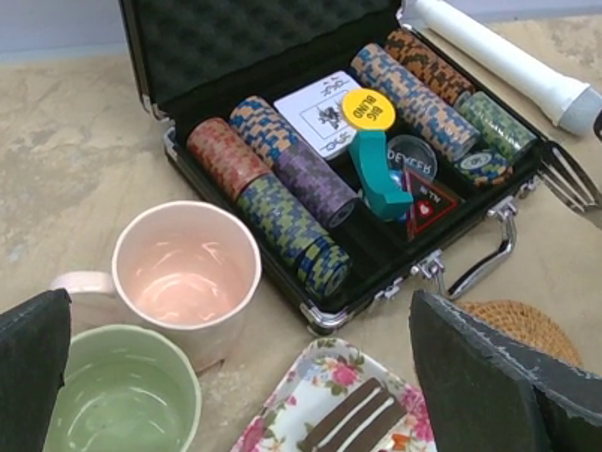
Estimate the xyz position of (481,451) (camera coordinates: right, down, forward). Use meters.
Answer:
(0.031, 0.039, 0.103)

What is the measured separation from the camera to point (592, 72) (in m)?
0.676

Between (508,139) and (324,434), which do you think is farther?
(508,139)

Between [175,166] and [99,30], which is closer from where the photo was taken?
[175,166]

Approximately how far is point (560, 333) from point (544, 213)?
12.6cm

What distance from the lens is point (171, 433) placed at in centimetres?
36.4

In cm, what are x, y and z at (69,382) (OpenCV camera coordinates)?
(-13.2, 8.9, 32.7)

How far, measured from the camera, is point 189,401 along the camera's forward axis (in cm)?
31.9

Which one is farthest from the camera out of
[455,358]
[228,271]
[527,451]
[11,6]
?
[11,6]

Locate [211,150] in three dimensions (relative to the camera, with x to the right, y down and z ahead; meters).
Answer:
(-0.070, -0.059, 0.453)

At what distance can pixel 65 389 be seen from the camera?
0.328 metres

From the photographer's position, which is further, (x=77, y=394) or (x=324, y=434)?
(x=324, y=434)

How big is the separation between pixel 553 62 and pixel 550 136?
13.0cm

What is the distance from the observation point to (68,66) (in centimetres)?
52.9

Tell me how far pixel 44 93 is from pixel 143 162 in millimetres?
119

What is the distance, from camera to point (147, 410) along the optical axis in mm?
369

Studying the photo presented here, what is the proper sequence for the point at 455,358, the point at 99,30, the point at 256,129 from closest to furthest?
the point at 455,358
the point at 256,129
the point at 99,30

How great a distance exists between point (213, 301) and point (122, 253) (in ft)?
0.310

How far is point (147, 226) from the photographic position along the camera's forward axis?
0.362m

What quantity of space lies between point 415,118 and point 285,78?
4.84 inches

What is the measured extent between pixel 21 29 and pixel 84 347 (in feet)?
1.209

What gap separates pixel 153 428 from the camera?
36.4cm

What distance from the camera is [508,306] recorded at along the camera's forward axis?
0.463 m
